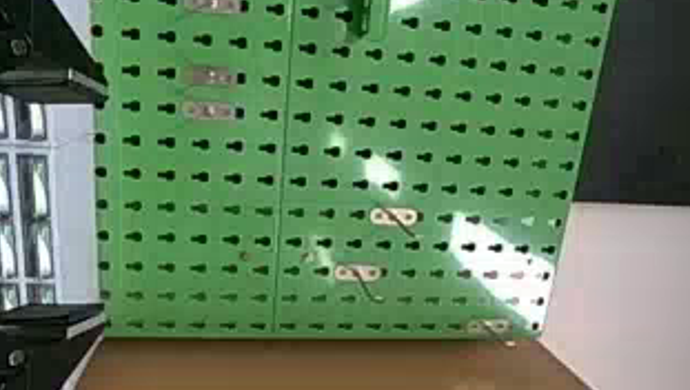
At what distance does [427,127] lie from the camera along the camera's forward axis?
2.787 ft

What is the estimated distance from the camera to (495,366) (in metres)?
0.927

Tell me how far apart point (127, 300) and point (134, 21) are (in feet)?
1.538

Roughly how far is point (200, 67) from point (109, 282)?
403mm

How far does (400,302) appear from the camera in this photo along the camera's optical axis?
36.12 inches

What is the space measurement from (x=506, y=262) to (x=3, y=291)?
83.2 cm

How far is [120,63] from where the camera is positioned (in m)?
0.718

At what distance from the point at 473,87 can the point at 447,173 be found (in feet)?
0.504

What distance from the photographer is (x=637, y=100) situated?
1.000m

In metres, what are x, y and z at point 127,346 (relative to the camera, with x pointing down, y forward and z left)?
(0.279, 0.843, 0.398)

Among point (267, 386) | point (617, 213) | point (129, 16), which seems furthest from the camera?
point (617, 213)

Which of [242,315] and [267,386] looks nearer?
[267,386]

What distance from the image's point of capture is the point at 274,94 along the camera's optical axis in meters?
0.774

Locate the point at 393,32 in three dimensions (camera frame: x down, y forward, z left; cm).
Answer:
(-26.3, 78.4, -7.7)

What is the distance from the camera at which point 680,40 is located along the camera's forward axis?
981mm

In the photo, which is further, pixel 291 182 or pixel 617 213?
pixel 617 213

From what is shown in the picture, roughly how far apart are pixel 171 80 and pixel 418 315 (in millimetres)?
615

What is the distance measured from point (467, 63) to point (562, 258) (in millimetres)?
525

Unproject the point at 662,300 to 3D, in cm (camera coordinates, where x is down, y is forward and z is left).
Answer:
(25.3, 118.6, -75.6)

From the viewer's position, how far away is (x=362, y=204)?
851mm

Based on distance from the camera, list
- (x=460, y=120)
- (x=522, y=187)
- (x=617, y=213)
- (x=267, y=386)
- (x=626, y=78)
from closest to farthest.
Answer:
(x=267, y=386)
(x=460, y=120)
(x=522, y=187)
(x=626, y=78)
(x=617, y=213)

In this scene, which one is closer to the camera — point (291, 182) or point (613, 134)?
point (291, 182)

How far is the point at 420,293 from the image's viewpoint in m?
0.920
